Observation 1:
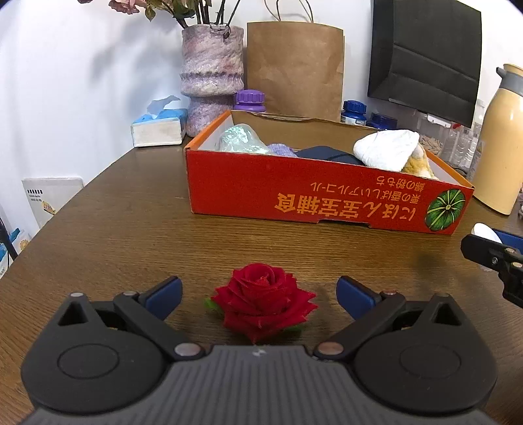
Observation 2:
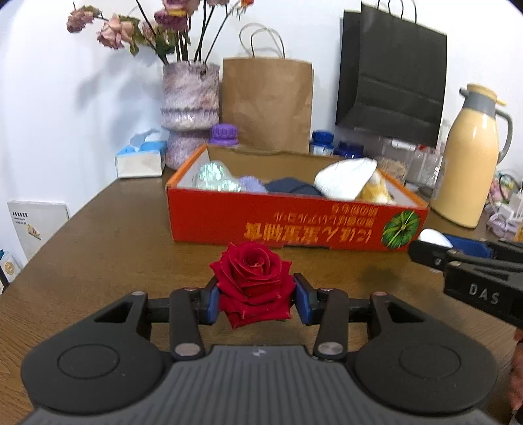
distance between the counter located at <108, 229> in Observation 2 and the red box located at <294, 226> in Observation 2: 0.247 m
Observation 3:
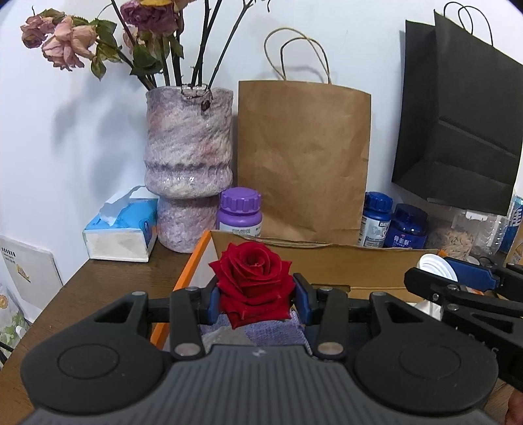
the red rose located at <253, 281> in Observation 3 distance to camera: 0.121 m
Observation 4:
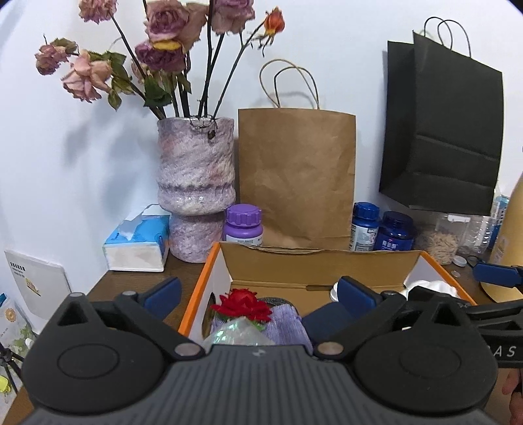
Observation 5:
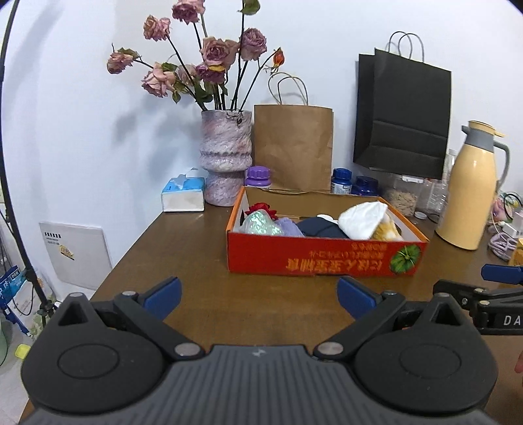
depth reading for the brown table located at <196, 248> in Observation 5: 0.423 m
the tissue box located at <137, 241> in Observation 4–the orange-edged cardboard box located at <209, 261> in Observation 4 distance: 0.147 m
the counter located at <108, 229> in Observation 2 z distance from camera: 0.288 m
